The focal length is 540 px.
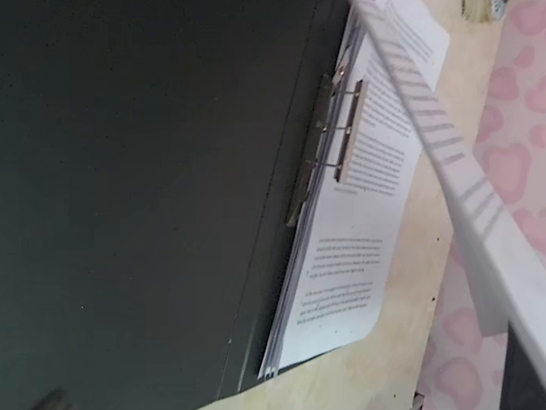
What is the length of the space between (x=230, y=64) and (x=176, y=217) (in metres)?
0.078

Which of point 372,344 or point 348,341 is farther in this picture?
point 372,344

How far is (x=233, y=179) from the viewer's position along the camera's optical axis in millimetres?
306

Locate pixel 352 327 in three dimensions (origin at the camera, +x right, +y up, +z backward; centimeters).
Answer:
(7.7, -10.3, -51.6)

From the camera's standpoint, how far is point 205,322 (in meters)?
0.323

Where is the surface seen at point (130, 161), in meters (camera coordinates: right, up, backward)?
(-0.061, 0.020, -0.243)

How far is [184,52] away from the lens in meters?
0.249

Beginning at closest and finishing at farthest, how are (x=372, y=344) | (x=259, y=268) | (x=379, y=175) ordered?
(x=259, y=268) → (x=379, y=175) → (x=372, y=344)

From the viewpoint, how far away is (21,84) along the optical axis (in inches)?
7.61

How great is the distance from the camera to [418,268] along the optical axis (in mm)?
670

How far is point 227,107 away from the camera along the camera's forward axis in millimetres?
285

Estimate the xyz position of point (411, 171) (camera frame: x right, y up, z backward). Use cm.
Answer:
(14.7, 3.4, -55.1)

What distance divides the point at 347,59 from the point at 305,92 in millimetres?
44

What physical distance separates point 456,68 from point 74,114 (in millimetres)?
511

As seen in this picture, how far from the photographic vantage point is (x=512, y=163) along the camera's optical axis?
80.6cm

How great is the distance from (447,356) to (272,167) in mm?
633

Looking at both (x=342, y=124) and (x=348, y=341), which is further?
(x=348, y=341)

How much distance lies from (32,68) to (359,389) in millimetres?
486

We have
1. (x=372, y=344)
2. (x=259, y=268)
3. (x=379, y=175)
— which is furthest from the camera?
(x=372, y=344)

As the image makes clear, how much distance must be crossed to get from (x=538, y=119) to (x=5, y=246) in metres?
0.783

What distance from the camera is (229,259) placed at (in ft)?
1.070

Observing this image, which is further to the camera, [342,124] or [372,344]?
[372,344]

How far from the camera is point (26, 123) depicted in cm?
19.9
